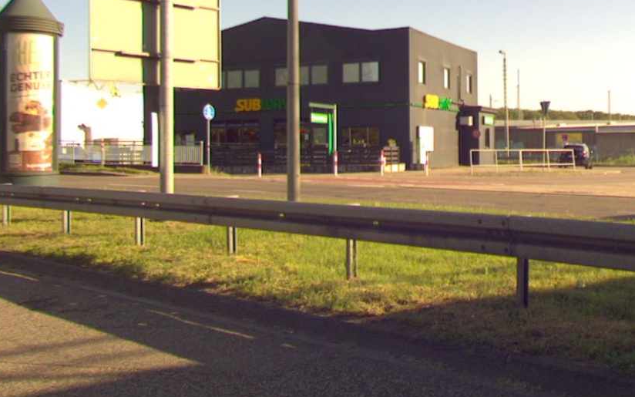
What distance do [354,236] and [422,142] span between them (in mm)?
33466

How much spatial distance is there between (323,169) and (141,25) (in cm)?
2544

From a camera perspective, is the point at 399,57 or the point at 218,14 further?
the point at 399,57

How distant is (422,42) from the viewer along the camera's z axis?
40616 millimetres

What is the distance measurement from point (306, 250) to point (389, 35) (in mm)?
31822

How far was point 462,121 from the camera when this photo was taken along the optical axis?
45489mm

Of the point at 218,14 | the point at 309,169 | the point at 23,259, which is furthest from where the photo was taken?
the point at 309,169

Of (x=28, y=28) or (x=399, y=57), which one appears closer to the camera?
(x=28, y=28)

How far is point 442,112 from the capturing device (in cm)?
4344

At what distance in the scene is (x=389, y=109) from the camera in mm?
40385

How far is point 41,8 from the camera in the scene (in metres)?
21.2

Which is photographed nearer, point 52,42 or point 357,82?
point 52,42

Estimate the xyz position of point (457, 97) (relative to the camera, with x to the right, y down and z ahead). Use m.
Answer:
(8.38, -5.85, 45.38)

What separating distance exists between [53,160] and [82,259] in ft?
41.7

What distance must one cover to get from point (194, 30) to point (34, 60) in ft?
25.8

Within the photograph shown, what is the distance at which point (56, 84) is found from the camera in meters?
21.5

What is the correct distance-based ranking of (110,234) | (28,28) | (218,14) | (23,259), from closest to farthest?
1. (23,259)
2. (110,234)
3. (218,14)
4. (28,28)

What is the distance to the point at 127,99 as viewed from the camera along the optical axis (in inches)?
2527

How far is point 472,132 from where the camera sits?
45948 mm

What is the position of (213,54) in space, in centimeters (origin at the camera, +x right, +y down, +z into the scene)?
(-190, -266, 1494)

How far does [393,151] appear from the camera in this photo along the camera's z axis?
37.6 metres

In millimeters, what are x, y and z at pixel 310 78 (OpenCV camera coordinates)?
(-348, -6443, 42805)

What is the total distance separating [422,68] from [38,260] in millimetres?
33329
